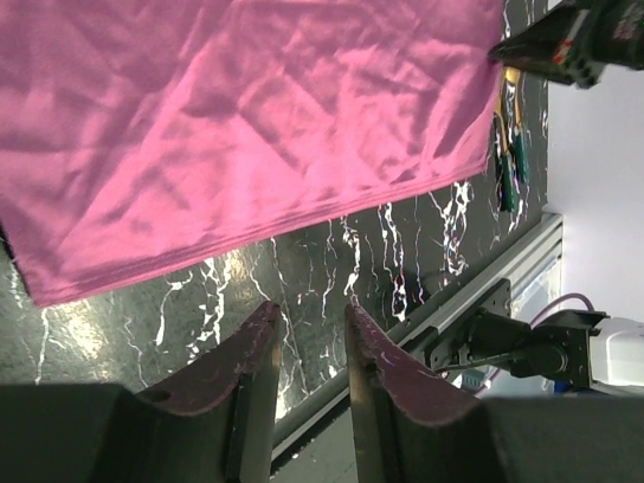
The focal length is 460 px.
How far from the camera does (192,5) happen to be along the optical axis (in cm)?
27.3

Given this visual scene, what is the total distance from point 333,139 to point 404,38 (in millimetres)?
126

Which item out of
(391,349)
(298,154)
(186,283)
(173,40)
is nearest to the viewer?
(391,349)

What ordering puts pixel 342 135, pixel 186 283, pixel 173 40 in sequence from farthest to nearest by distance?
pixel 342 135, pixel 186 283, pixel 173 40

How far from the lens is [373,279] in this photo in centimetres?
43.6

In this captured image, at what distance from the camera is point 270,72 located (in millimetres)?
317

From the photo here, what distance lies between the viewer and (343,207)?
1.274ft

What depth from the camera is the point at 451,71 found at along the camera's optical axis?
46.7cm

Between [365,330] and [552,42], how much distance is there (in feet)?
1.486

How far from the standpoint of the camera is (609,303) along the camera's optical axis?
0.769 meters

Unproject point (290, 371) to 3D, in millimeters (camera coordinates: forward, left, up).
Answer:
(377, 26, -106)

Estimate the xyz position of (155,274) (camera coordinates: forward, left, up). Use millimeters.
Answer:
(283, 102, -20)

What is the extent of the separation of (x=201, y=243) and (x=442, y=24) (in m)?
0.321

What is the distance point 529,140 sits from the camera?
0.631m

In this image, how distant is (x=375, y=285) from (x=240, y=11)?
0.259 metres

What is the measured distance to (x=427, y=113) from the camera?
45.3cm

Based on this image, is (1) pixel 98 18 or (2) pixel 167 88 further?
(2) pixel 167 88

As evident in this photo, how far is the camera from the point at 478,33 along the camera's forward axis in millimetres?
487

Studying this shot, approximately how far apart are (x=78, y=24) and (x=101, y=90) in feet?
0.107

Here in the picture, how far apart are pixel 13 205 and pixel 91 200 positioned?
0.120 feet

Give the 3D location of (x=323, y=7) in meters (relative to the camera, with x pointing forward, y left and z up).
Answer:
(0.342, -0.001, 0.173)

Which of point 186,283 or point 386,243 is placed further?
point 386,243
